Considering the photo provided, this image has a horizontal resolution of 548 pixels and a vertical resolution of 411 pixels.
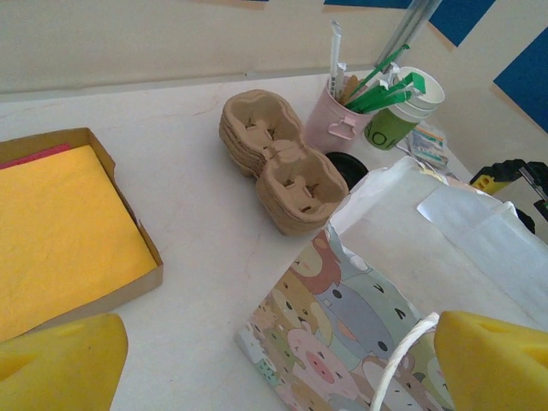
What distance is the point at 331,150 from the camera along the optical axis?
560mm

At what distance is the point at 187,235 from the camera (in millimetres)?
433

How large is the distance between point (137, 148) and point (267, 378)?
34.9cm

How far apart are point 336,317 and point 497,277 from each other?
0.438 ft

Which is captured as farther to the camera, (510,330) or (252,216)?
(252,216)

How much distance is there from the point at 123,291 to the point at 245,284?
14.5 cm

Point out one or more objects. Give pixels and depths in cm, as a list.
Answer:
- pink cup [330,124]: 52.1 cm

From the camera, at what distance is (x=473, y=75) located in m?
0.72

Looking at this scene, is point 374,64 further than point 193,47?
Yes

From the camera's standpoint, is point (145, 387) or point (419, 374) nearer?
point (419, 374)

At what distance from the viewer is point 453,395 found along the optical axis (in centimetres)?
8.7

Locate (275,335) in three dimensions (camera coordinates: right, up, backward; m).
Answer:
(0.001, -0.108, -0.280)

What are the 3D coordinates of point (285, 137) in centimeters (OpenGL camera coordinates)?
(1.6, 9.9, -49.5)

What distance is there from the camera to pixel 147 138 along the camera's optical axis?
0.50 metres

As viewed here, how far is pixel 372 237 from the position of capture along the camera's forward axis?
295 millimetres

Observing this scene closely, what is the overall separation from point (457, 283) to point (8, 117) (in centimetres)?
56.4

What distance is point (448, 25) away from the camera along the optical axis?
734 millimetres

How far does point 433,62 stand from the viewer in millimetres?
780
